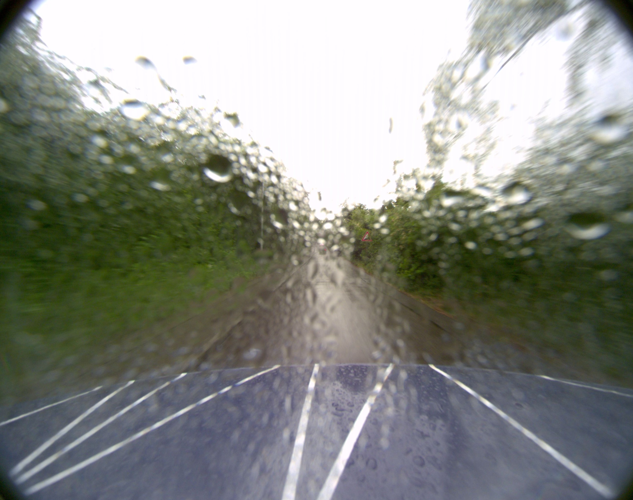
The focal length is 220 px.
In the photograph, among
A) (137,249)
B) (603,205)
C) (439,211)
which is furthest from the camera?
(137,249)

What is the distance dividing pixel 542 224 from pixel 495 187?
1.31m

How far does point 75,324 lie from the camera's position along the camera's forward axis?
316 centimetres

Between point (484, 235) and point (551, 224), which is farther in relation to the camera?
point (484, 235)

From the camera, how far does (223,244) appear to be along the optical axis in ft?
37.5

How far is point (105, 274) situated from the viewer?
4.99m

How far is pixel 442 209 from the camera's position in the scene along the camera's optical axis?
5367 mm

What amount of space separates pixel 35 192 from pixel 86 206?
1.20 metres

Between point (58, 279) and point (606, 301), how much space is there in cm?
853

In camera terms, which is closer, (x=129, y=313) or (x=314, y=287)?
(x=129, y=313)

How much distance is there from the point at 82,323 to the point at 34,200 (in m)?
2.04

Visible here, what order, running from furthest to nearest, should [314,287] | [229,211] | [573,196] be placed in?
[229,211]
[314,287]
[573,196]

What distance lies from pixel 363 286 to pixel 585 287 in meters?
6.99

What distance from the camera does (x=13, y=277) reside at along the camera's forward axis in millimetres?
2974

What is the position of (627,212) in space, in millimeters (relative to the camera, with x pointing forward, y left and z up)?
(2727, -3799, 491)

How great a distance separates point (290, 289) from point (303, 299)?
2.27 m

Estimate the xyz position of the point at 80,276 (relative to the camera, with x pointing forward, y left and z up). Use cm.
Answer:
(454, 485, -48)

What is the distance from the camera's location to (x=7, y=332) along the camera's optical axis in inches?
105

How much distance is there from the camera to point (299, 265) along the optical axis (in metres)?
20.4

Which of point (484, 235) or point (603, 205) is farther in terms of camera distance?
point (484, 235)

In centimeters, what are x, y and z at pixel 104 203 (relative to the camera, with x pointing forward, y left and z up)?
(485, 466, 107)

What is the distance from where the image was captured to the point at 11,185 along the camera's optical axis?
3159 mm

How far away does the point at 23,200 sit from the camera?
3.09 meters
